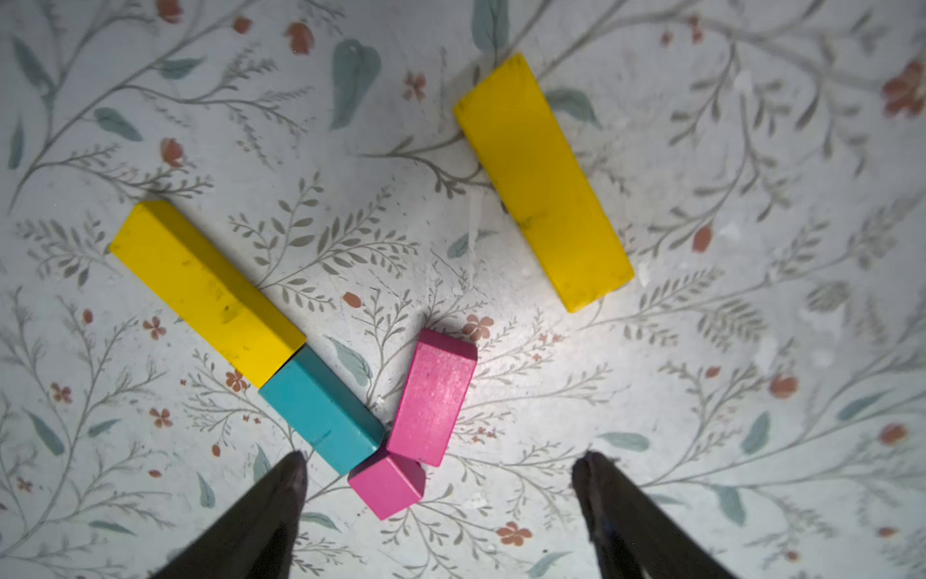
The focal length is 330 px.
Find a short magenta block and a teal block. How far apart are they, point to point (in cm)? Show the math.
Short magenta block: at (442, 370), depth ≈ 14.8 cm
Teal block: at (306, 392), depth ≈ 15.7 cm
Difference across the image ≈ 6.7 cm
Depth difference = 15.7 - 14.8 = 0.9 cm
Straight-line distance = sqrt(difference across the image^2 + depth difference^2) = sqrt(6.7^2 + 0.9^2) = 6.8 cm
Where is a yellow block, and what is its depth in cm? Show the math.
Pixel: (506, 117)
Opposite edges: (485, 79), (602, 296)
Span in the image = sqrt((602 - 485)^2 + (296 - 79)^2) = 247 px
Real span ≈ 8.9 cm
Depth = focal length * real span / span in the image = 330 * 8.9 / 247 = 11.9 cm
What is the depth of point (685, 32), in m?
0.118
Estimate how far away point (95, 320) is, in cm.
17.4
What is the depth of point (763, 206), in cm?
13.1
